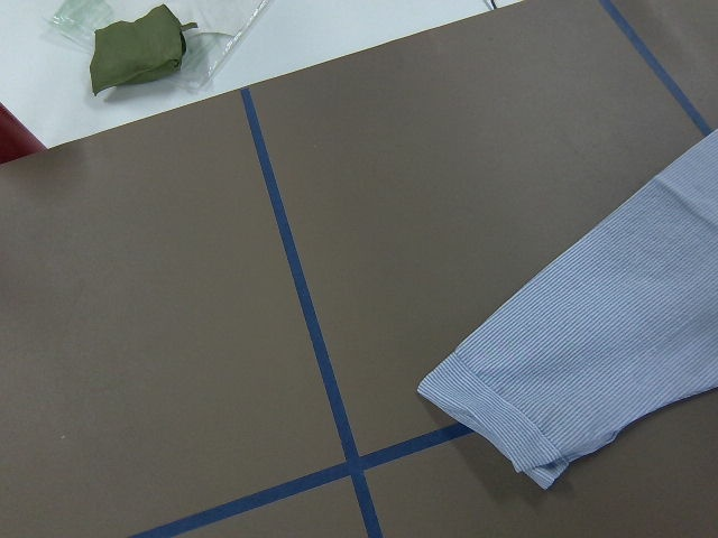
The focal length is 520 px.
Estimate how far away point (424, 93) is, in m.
0.532
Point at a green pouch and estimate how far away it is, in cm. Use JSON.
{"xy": [137, 47], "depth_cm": 68.4}
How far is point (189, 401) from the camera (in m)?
0.425
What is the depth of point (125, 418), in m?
0.423
